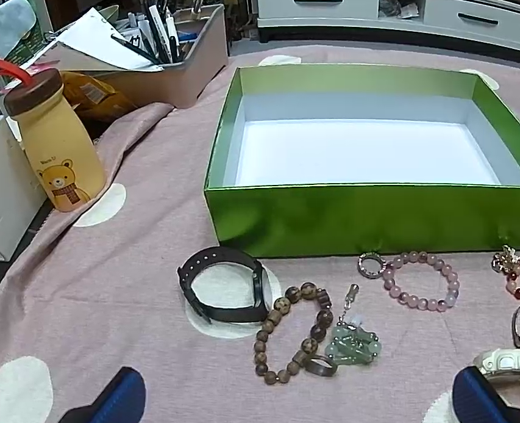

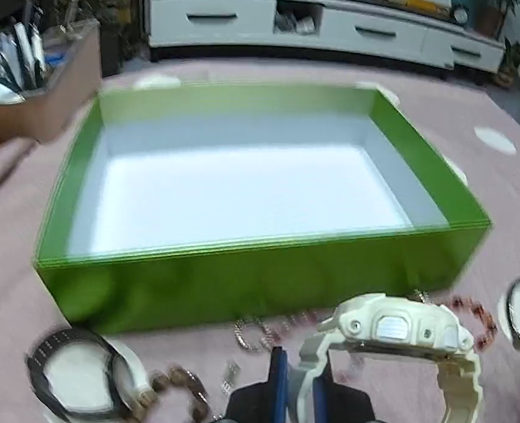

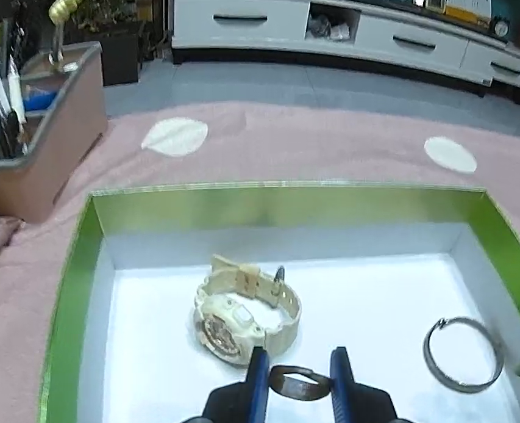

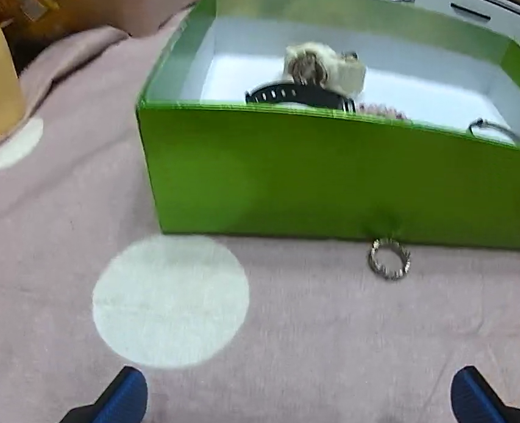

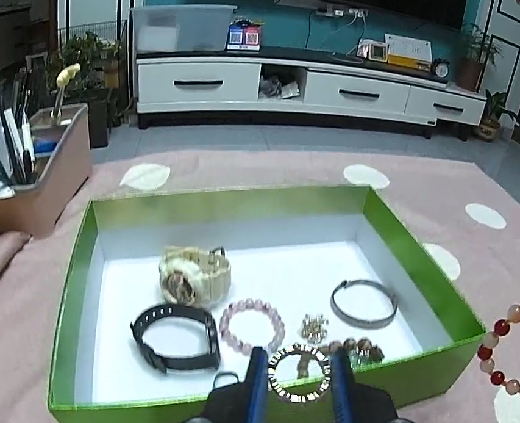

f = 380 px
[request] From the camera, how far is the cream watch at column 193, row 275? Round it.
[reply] 11 inches
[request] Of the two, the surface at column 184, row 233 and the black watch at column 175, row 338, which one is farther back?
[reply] the surface at column 184, row 233
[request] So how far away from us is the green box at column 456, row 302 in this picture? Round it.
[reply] 10 inches
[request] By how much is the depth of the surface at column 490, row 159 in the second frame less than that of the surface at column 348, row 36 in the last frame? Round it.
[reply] 62 inches
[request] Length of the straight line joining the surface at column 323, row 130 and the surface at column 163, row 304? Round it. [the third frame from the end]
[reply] 11 inches
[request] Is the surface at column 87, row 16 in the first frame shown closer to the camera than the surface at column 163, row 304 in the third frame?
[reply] no
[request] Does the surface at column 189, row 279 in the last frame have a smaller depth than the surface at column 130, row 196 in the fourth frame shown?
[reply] no
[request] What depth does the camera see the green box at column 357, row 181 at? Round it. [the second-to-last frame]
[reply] 6 inches
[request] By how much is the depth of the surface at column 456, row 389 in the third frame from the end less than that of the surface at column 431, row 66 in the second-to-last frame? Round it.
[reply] 4 inches
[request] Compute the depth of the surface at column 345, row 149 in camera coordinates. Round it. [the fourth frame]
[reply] 6 inches
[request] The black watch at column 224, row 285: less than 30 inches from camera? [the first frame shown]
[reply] yes
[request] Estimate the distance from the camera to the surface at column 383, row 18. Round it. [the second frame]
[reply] 67 inches
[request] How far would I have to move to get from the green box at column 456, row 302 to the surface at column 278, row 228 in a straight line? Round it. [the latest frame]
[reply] 7 inches
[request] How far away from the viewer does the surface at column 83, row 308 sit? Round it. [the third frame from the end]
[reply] 7 inches
